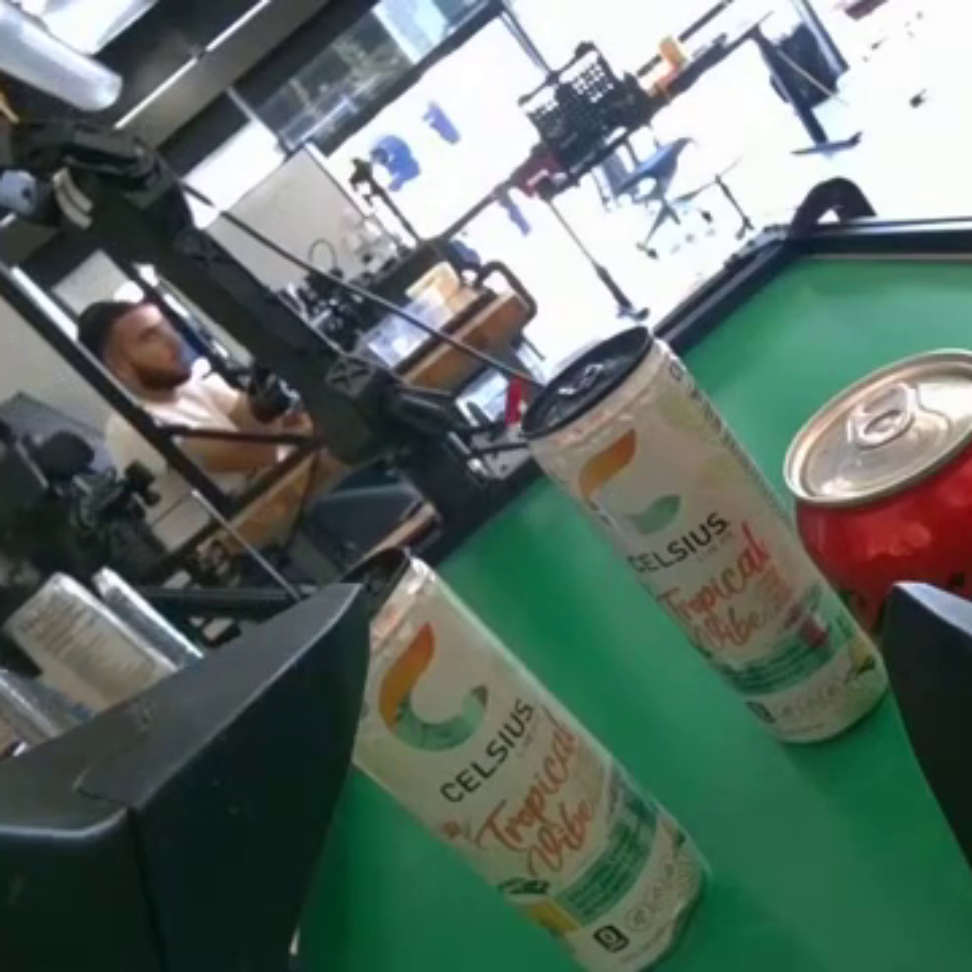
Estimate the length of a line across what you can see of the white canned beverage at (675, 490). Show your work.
Real span ≈ 16.6 cm
Opposite edges: (571, 367), (865, 712)
Span in the image = √((865 − 571)² + (712 − 367)²) = 453 px
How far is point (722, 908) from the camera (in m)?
0.30
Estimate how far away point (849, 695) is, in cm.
31.9
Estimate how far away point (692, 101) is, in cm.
358.5
